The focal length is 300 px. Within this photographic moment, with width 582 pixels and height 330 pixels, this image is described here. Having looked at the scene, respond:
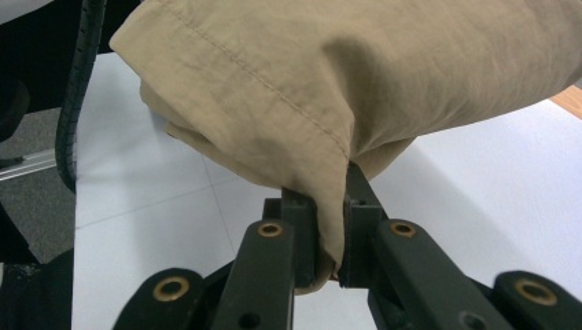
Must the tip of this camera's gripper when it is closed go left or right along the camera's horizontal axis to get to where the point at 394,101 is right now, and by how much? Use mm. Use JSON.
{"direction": "right", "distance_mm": 24}

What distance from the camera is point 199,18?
9.0 centimetres

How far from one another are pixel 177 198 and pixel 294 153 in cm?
18.9

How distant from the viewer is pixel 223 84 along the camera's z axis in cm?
8.8

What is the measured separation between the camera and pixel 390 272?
6.4 cm

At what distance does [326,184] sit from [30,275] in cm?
37.2

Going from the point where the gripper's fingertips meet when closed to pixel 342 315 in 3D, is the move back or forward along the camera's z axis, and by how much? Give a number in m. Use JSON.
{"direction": "forward", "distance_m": 0.081}

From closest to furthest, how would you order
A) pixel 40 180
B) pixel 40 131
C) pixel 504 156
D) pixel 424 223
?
pixel 424 223, pixel 504 156, pixel 40 180, pixel 40 131

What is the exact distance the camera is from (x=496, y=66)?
4.33 inches

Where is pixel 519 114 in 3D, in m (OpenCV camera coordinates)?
(0.257, -0.057, 0.331)

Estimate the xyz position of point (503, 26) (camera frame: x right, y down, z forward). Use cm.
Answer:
(9.0, -5.9, 12.5)

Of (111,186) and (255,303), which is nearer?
(255,303)

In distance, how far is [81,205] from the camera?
0.238m

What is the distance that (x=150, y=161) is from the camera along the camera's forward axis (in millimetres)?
268

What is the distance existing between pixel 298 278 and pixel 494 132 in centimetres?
31.9

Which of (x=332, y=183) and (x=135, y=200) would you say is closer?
(x=332, y=183)

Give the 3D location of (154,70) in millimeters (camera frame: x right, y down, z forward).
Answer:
(-43, -30, 95)

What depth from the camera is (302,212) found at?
0.082 metres

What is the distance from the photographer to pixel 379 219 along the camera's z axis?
7.9cm

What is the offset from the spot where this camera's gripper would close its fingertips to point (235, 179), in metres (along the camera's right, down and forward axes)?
(-0.056, 0.004, 0.147)

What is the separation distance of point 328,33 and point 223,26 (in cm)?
3.1

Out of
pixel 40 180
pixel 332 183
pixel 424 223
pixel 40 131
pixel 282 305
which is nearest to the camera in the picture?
pixel 282 305

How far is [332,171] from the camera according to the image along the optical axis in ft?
0.272

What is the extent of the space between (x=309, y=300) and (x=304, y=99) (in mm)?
159

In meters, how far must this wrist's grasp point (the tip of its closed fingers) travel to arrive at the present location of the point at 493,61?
0.086

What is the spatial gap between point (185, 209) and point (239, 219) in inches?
1.75
